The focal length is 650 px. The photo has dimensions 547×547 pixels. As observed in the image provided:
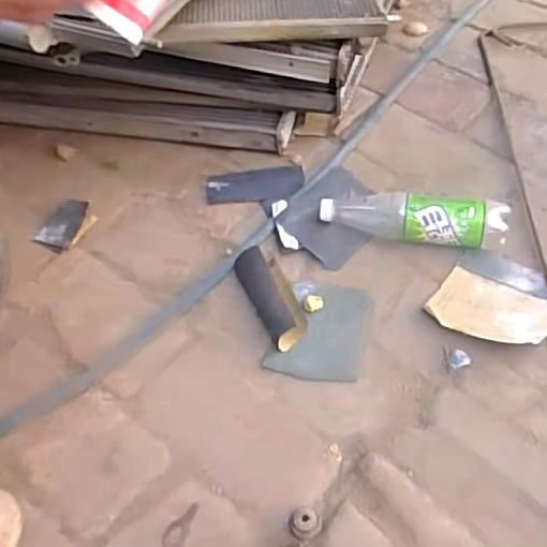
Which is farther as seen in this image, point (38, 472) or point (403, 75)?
point (403, 75)

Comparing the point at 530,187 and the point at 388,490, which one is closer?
the point at 388,490

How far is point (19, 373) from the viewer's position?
792 mm

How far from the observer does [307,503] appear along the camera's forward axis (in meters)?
0.662

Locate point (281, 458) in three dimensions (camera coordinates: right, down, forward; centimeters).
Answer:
(0.9, 19.3, 69.3)

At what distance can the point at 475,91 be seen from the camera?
995mm

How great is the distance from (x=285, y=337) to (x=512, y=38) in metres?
0.677

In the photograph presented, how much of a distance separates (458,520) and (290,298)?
30.5 centimetres

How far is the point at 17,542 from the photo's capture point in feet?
2.203

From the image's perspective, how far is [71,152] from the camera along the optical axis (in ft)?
3.310

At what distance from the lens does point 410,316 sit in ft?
2.555

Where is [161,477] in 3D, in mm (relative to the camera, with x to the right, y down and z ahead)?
(-114, 210, 691)

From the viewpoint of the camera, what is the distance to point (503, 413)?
0.682m

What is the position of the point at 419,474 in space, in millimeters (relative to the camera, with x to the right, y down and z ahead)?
(148, 202, 658)

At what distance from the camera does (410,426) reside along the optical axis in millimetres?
691

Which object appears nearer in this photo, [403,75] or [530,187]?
[530,187]

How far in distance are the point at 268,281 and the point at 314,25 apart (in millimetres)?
312

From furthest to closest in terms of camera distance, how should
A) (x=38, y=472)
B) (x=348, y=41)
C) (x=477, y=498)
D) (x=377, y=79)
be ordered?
(x=377, y=79) → (x=348, y=41) → (x=38, y=472) → (x=477, y=498)

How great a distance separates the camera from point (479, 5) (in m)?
1.117

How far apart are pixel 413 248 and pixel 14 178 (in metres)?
0.609

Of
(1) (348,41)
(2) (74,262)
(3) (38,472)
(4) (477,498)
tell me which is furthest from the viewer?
(2) (74,262)

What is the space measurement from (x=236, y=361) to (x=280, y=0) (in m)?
0.447

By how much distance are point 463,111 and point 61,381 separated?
0.679 m
